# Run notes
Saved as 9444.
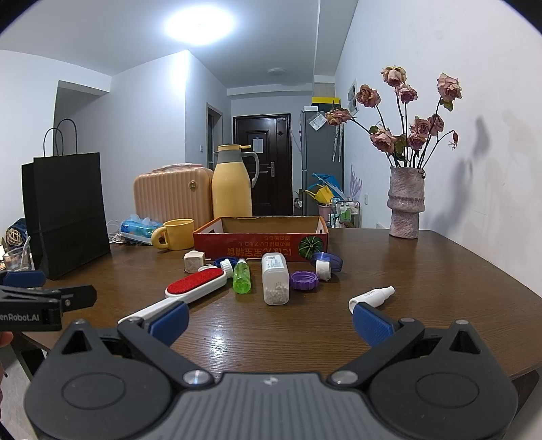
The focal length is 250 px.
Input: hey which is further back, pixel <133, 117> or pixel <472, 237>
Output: pixel <133, 117>
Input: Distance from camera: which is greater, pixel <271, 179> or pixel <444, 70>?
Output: pixel <271, 179>
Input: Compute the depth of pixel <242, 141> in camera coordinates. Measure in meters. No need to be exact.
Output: ~4.9m
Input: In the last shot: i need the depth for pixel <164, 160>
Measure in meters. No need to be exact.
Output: ~2.9m
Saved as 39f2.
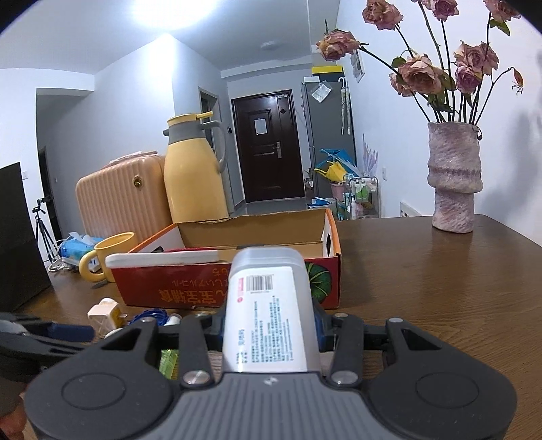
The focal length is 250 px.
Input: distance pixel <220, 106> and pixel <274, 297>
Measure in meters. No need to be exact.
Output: ~4.6m
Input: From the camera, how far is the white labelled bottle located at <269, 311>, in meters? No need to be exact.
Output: ~0.1m
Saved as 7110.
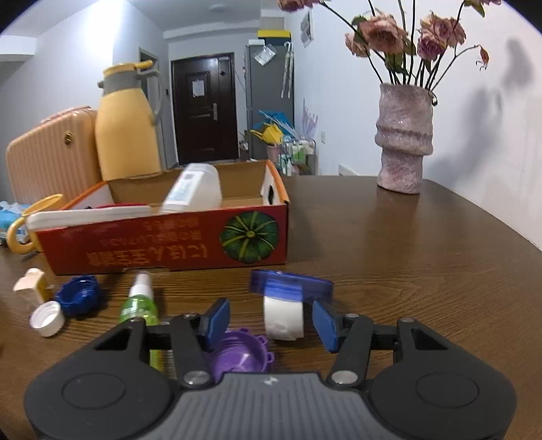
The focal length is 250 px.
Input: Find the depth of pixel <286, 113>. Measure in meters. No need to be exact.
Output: ~2.7m
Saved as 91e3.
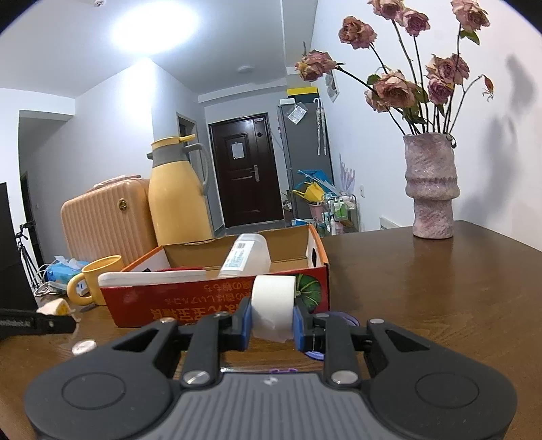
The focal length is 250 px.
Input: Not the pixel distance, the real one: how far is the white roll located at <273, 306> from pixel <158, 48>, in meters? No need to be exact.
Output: ~3.3m
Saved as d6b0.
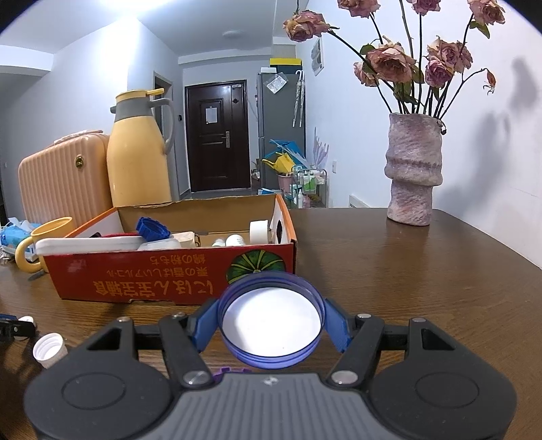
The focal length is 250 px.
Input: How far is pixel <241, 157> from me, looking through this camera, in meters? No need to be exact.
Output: ~4.5m
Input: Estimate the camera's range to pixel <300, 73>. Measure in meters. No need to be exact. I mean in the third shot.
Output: ~2.2m
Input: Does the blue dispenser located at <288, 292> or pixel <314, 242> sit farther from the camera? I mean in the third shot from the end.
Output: pixel <314, 242>
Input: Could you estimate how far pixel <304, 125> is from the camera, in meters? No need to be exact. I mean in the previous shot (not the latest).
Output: ~2.8m
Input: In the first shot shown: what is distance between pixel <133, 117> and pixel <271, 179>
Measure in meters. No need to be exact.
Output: ~3.0m
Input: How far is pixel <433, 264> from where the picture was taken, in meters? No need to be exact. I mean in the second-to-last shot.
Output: ~0.4m
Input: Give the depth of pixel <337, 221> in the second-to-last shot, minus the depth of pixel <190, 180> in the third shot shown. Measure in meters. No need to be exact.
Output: 1.8m
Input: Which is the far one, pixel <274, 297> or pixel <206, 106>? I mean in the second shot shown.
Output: pixel <206, 106>
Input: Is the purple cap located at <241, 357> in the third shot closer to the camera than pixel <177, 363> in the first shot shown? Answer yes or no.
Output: no
